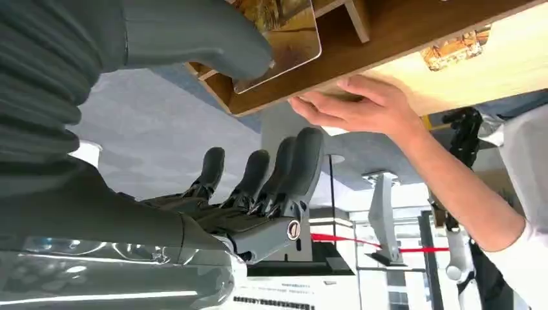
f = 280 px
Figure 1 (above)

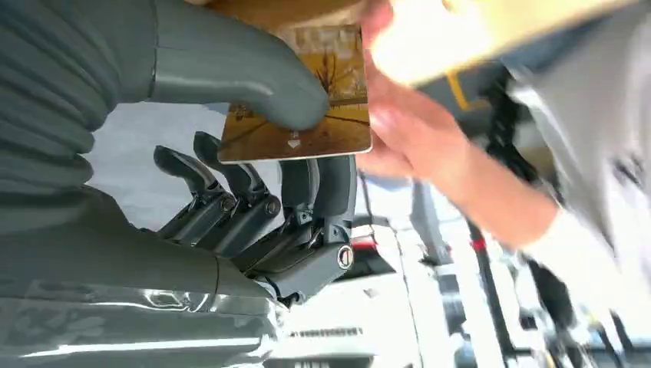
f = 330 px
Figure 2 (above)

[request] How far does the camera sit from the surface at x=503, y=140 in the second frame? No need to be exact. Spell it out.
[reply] one hundred eighty-nine centimetres
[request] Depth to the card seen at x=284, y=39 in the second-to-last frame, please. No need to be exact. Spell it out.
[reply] thirteen centimetres
